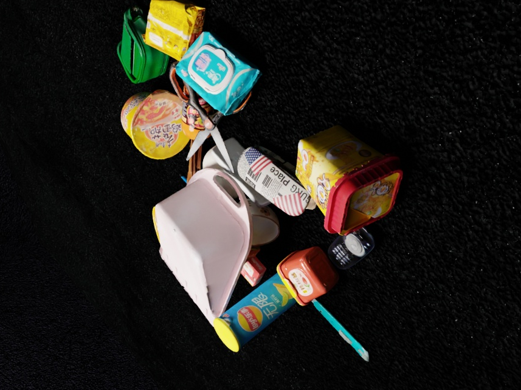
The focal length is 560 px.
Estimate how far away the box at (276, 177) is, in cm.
95.7
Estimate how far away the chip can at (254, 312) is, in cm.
106.4
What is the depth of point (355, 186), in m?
0.730
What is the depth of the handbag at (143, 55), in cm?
112.6
